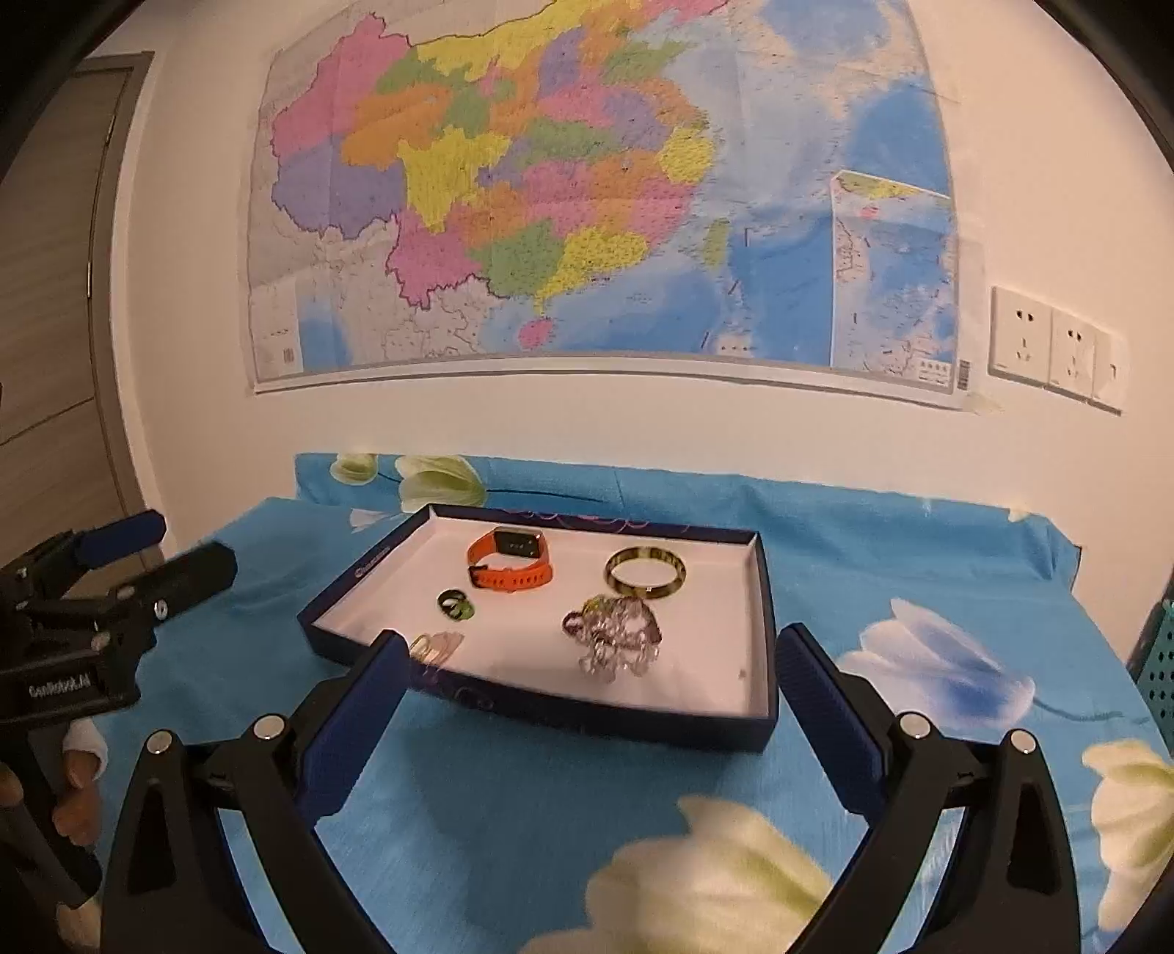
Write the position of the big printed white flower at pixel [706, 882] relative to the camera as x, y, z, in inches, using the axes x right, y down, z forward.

(1.9, 6.1, 5.3)

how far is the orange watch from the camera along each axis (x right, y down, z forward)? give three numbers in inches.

(-2.7, 1.1, 14.5)

